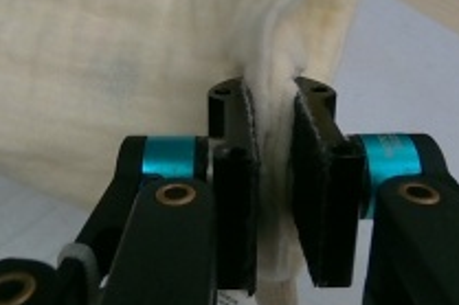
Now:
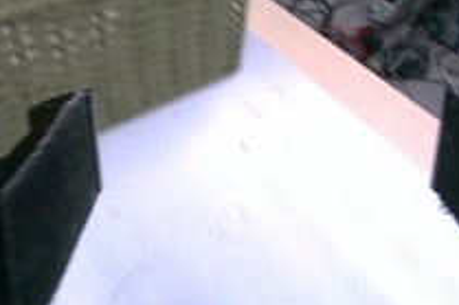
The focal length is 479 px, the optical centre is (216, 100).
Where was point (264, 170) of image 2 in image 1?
out of view
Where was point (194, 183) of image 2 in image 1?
out of view
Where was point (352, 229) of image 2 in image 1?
out of view
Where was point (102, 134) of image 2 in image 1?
out of view
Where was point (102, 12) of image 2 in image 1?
out of view
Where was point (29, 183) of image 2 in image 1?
on the gripper
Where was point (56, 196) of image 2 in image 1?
on the gripper
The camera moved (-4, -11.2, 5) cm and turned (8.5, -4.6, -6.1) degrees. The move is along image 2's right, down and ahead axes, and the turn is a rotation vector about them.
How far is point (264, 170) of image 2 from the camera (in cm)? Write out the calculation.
Match in image 1: out of view, so can't triangulate
Depth ~ 33.2 cm
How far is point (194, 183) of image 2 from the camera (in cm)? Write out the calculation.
Match in image 1: out of view, so can't triangulate
Depth ~ 32.1 cm
